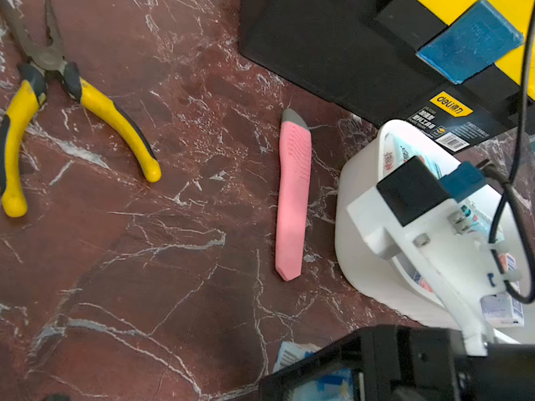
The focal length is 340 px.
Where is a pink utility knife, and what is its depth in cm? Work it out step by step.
Pixel: (295, 134)
Edges: (290, 279), (296, 113)
Span in the image = √((296 − 290)² + (279 − 113)²) = 166 px
Real span ≈ 15.4 cm
Depth = focal length × real span ÷ span in the image = 340 × 15.4 ÷ 166 = 31.5 cm
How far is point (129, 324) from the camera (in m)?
0.209
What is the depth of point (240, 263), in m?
0.263
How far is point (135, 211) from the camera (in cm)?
23.5
